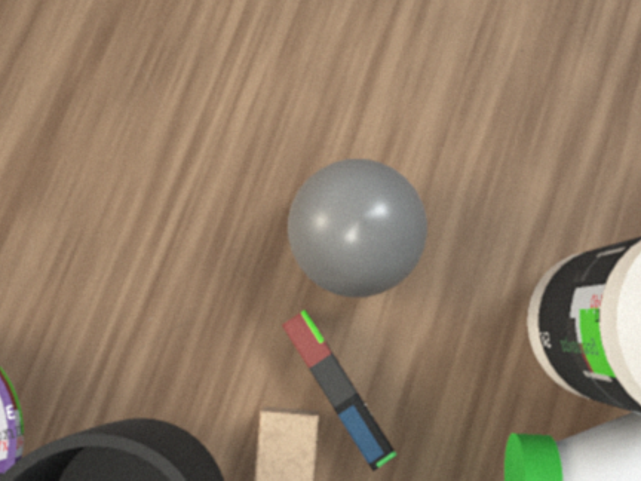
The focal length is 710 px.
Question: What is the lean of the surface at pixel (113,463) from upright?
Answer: about 90°

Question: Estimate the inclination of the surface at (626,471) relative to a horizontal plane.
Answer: about 31°

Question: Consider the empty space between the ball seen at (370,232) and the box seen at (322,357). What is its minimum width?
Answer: about 1.2 centimeters

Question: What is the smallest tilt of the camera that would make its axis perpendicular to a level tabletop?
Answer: about 7°

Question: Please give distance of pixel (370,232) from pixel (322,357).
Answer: about 6.0 centimeters

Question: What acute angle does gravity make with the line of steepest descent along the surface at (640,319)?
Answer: about 34°

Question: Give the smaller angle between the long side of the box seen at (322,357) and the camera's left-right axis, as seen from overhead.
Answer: about 57°

